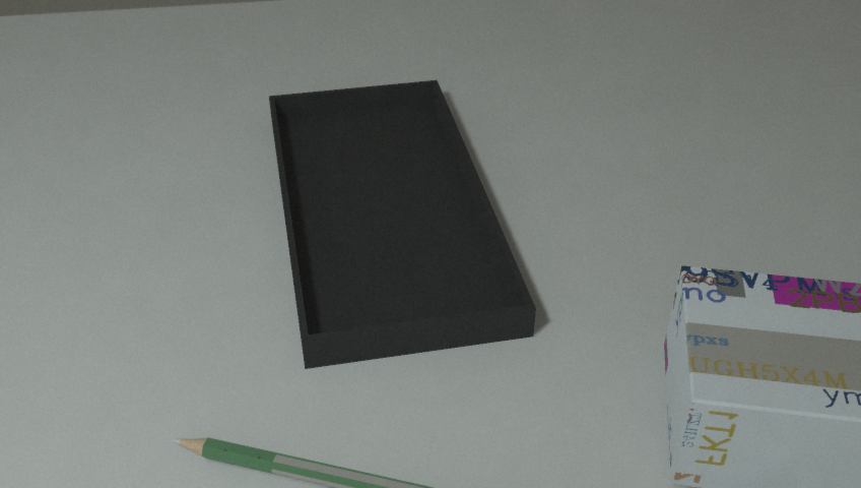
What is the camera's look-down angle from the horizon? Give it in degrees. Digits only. 38
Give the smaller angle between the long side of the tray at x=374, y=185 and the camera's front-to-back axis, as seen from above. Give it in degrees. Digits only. 11
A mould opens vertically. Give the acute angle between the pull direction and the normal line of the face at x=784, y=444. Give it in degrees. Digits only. 90
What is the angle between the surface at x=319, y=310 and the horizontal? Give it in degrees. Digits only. 0
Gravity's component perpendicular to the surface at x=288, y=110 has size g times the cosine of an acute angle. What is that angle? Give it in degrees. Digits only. 90
